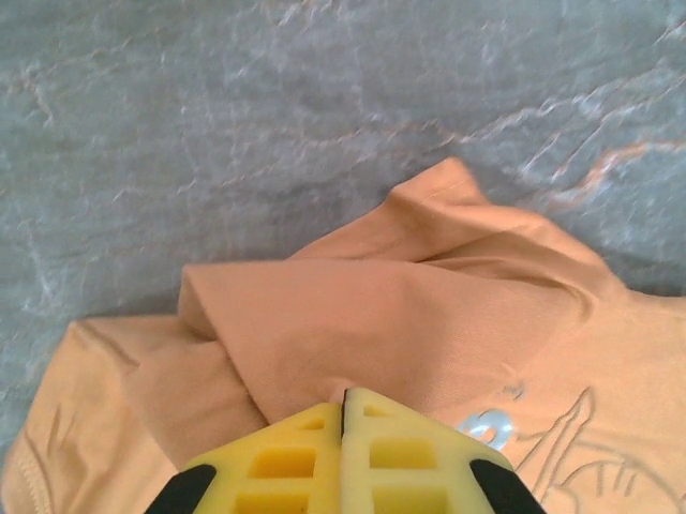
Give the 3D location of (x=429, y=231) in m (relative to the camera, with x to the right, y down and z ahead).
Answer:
(0.037, -0.011, 0.172)

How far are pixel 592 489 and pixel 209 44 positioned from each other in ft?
0.831

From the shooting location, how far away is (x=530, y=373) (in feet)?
0.608

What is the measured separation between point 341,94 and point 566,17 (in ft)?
0.320

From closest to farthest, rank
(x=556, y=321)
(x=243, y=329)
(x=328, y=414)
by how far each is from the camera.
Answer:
1. (x=328, y=414)
2. (x=243, y=329)
3. (x=556, y=321)

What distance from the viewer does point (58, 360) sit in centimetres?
16.3

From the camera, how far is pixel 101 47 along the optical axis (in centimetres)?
15.7

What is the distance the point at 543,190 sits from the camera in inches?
6.95

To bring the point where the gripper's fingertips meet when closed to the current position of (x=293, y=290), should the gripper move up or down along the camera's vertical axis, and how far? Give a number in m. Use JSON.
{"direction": "up", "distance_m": 0.023}

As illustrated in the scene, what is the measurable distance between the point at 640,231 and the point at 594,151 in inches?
1.63

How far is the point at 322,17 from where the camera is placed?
0.162m

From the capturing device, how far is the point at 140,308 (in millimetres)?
168

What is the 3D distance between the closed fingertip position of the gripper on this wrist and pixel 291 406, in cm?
7.2

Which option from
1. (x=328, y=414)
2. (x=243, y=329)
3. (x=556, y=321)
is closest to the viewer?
(x=328, y=414)

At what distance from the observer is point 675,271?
185mm

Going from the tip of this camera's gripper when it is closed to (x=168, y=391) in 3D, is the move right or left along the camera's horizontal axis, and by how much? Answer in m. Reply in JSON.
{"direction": "left", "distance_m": 0.065}

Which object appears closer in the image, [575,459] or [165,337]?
[165,337]

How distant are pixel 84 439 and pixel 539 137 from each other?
224mm

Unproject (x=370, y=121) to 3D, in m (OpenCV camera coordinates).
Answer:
(0.013, -0.054, 0.168)

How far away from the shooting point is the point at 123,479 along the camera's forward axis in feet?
0.565

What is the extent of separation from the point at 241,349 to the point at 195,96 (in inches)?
3.86

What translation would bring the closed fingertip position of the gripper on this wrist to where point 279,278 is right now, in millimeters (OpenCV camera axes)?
(-23, -27, 62)

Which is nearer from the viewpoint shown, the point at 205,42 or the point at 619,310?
the point at 205,42

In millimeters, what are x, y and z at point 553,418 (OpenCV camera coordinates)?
(97, 72, 187)

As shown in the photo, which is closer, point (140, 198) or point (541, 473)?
point (140, 198)

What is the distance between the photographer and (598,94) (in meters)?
0.174

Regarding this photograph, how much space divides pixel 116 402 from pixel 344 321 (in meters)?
0.098
